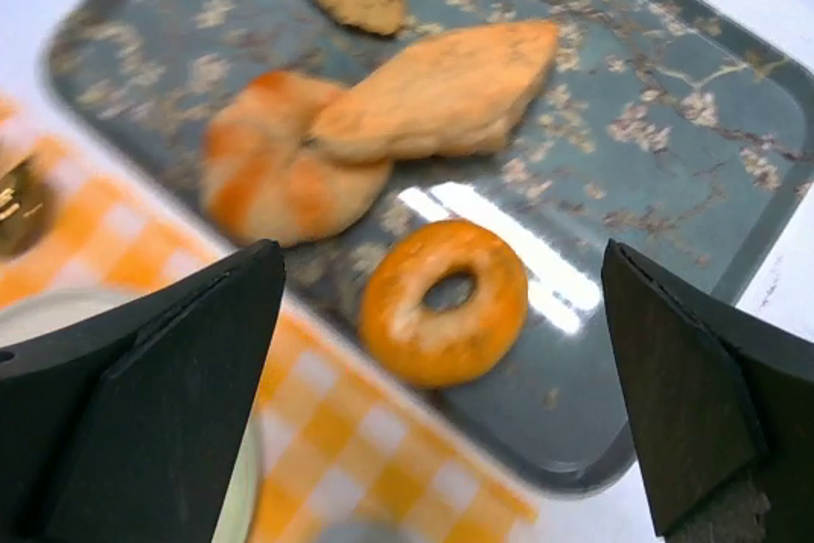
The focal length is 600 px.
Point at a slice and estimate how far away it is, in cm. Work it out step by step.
Position in the image: (452, 96)
Opposite edges: (332, 104), (542, 83)
Size in pixels = √((542 − 332)² + (104 − 83)²) = 211 px
Actual size ≈ 12.1 cm
Depth = focal length × actual size / size in pixels = 600 × 12.1 / 211 = 34.4 cm
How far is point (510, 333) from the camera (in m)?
0.320
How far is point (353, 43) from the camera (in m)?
0.396
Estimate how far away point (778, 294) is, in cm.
35.8
